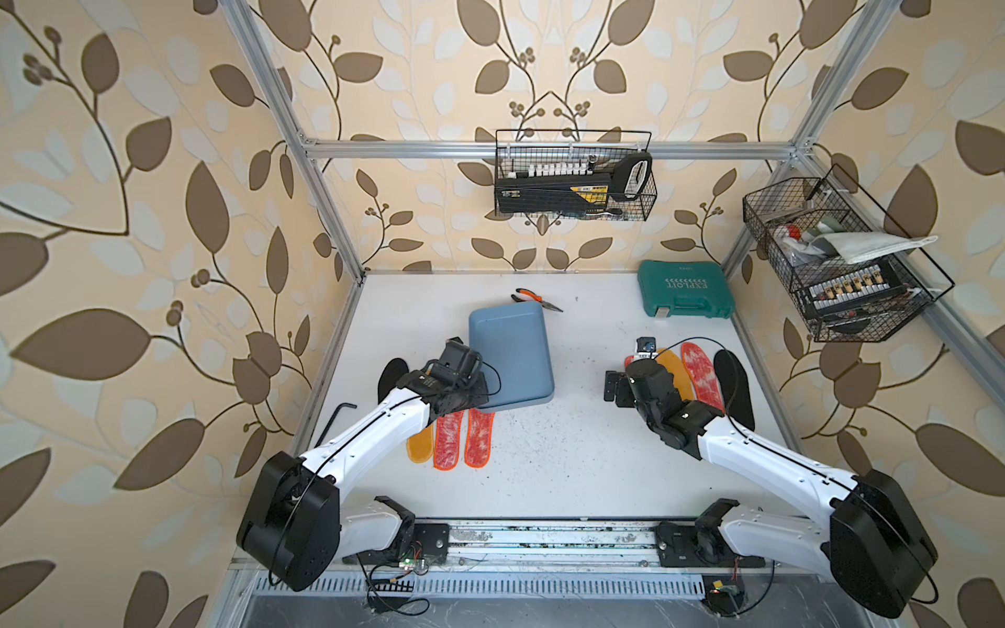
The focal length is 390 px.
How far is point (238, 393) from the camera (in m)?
0.755
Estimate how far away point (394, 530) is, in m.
0.632
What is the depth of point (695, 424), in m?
0.596
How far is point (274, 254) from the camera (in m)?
0.846
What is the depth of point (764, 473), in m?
0.501
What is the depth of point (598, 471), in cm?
85.0
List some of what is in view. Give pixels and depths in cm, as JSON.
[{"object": "green tool case", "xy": [668, 288], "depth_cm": 112.9}]
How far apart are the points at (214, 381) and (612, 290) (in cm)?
98.5
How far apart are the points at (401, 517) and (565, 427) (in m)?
0.414
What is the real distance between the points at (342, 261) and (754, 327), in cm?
127.0
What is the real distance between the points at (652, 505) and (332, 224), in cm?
109.2
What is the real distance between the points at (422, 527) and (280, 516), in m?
0.391
